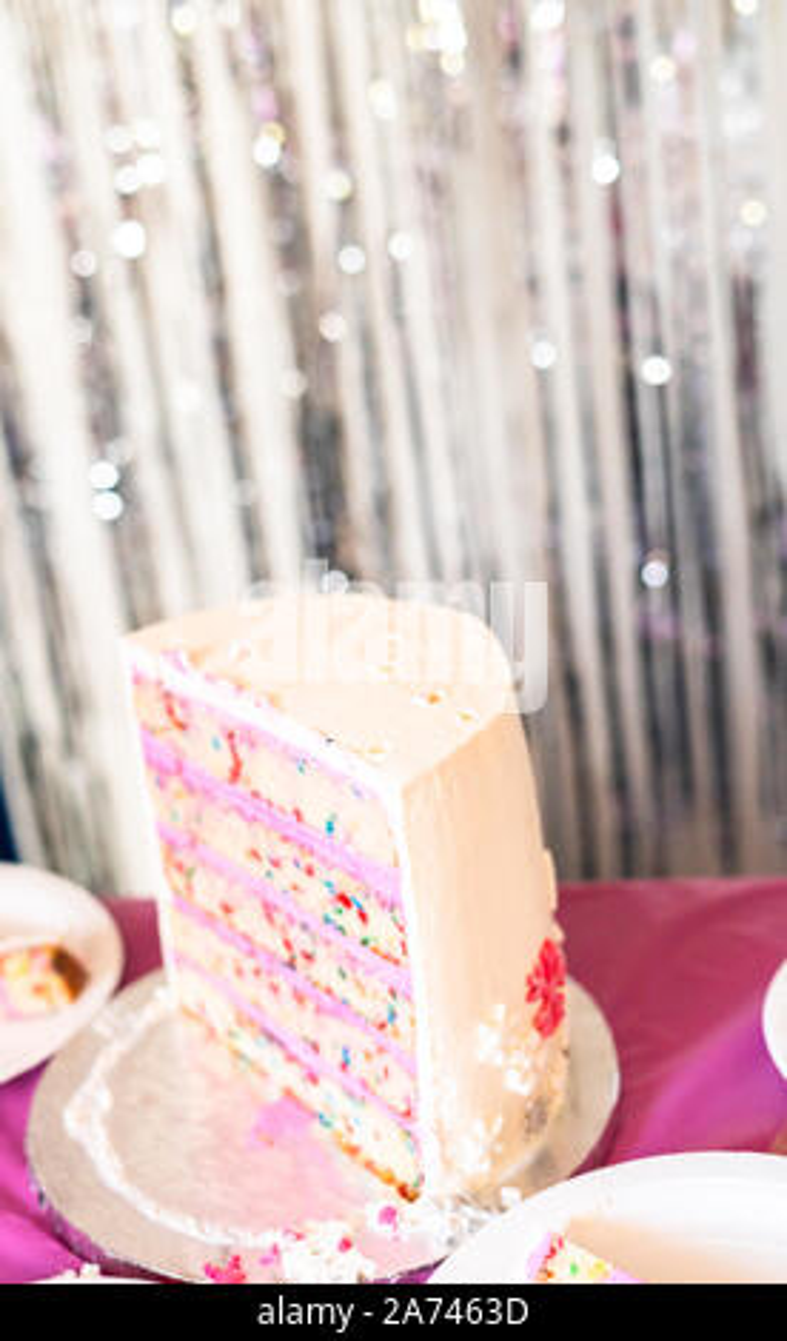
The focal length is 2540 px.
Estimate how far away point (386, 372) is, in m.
1.30
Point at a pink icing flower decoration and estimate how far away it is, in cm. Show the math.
Pixel: (548, 988)
Edge pixels: (546, 1037), (548, 940)
Apparent span = sqrt((548 - 546)^2 + (1037 - 940)^2) = 97 px
Actual span: about 3.9 cm
Depth = focal length * actual span / apparent span = 2540 * 3.9 / 97 = 102.1 cm
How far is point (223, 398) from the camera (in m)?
1.32
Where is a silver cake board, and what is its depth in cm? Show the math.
Pixel: (240, 1168)
Edge pixels: (29, 1151), (594, 1162)
Apparent span = sqrt((594 - 29)^2 + (1162 - 1151)^2) = 565 px
Actual span: about 23.1 cm
Depth = focal length * actual span / apparent span = 2540 * 23.1 / 565 = 103.8 cm
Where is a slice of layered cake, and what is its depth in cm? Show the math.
Pixel: (360, 871)
Edge pixels: (263, 603), (474, 1191)
Apparent span = sqrt((474 - 263)^2 + (1191 - 603)^2) = 625 px
Actual span: about 24.9 cm
Depth = focal length * actual span / apparent span = 2540 * 24.9 / 625 = 101.2 cm
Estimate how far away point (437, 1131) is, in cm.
99.3
